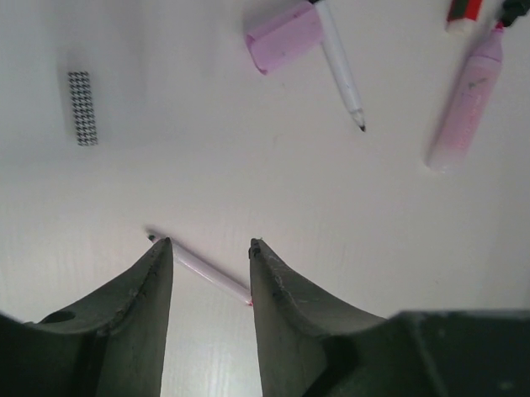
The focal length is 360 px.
Can you estimate how wide the pink marker located at [484, 65] actually is?
[1] 2.5 in
[2] 0.9 in
[3] 1.5 in
[2] 0.9 in
Depth reading at the pink marker located at [484, 65]?
[1] 5.6 in
[2] 25.3 in
[3] 9.3 in
[4] 15.3 in
[3] 9.3 in
